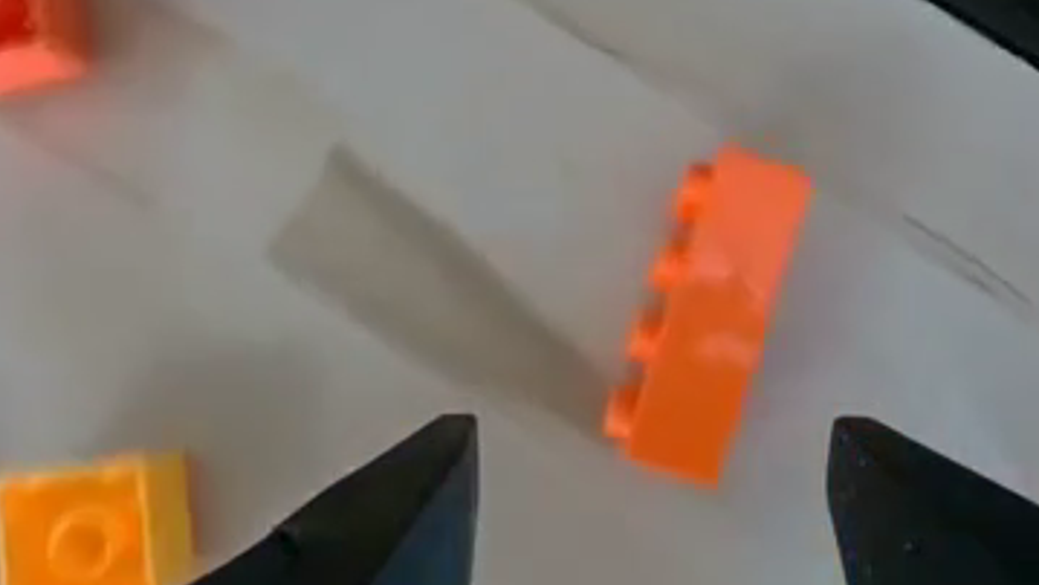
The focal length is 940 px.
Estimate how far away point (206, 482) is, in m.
0.217
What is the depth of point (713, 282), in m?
0.186
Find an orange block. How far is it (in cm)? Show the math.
Position in the image: (707, 314)
Opposite edges: (652, 471), (759, 158)
Span in pixels = √((759 - 652)² + (471 - 158)²) = 331 px
Real span ≈ 6.6 cm
Depth = focal length · real span / span in pixels = 940 · 6.6 / 331 = 18.7 cm
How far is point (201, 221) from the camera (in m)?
0.221
